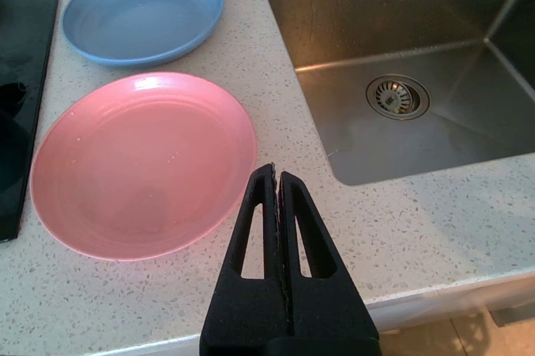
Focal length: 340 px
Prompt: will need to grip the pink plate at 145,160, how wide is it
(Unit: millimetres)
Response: About 191mm.

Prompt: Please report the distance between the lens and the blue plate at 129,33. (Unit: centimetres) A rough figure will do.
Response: About 42cm.

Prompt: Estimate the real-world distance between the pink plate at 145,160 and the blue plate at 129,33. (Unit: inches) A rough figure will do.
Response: About 8in.

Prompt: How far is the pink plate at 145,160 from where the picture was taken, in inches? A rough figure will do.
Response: About 12in.

